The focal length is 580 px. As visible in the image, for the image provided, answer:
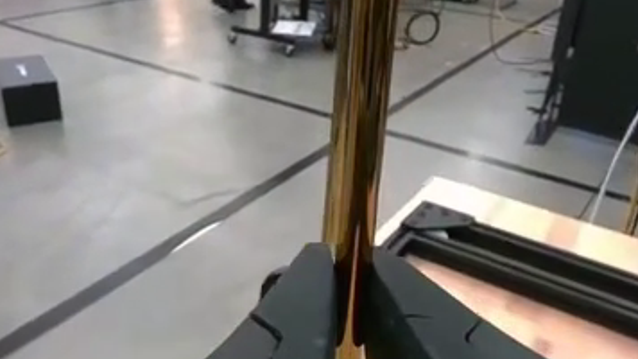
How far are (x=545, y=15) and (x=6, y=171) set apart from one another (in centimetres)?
472.3

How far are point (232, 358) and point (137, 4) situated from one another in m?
5.510

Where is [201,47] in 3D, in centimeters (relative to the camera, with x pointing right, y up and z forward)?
(-84.7, 94.6, 412.3)

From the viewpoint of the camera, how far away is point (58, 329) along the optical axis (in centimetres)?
161.7

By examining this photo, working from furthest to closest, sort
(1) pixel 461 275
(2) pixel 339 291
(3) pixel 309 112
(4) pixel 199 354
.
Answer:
(3) pixel 309 112, (4) pixel 199 354, (1) pixel 461 275, (2) pixel 339 291

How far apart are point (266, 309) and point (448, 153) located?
2857mm

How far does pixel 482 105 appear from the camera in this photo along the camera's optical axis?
3504mm

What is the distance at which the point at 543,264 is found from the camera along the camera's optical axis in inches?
23.06

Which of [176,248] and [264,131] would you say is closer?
[176,248]

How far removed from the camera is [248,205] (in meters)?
2.294

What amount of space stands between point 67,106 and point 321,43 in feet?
6.156

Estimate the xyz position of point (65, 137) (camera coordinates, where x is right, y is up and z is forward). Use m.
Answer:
(-1.229, 0.203, 2.749)

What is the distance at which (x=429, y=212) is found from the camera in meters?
0.660

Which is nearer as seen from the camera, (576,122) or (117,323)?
(117,323)

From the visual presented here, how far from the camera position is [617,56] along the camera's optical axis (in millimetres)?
2843

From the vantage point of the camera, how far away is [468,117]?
3303 mm

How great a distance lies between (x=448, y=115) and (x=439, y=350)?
10.964ft

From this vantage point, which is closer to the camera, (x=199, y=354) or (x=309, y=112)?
(x=199, y=354)

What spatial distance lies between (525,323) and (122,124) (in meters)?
2.713

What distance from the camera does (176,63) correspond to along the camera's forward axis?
3.747 m

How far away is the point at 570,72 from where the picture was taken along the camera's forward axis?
3.010m

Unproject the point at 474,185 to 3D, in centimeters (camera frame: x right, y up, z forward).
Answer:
(67.6, -2.7, 257.4)

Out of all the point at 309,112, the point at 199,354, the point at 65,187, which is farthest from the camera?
the point at 309,112
